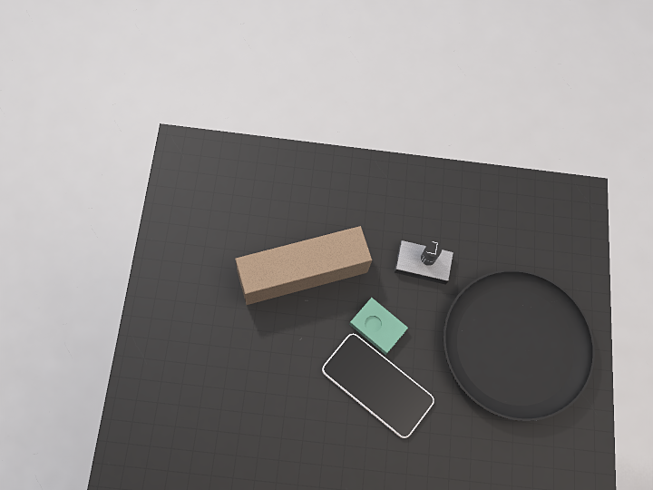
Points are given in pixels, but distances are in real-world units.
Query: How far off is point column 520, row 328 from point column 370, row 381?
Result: 240mm
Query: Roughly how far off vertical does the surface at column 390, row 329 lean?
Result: 90 deg
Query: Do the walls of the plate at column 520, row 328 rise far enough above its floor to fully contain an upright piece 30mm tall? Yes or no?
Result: no
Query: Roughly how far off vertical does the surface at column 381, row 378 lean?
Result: 90 deg
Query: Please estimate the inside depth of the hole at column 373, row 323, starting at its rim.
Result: 4mm
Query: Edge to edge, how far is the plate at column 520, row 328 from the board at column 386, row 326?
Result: 51mm
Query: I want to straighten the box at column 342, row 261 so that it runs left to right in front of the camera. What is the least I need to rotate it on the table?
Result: 17 deg
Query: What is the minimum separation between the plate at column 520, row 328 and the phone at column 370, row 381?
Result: 39mm
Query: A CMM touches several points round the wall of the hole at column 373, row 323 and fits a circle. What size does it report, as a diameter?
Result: 25mm
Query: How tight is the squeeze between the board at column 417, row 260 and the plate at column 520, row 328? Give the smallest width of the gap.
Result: 24mm
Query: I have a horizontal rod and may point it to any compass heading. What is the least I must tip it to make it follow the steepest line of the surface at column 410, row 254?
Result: 0 deg
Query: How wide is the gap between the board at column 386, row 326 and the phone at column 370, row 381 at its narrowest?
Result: 5mm
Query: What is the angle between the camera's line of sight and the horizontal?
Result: 70 deg
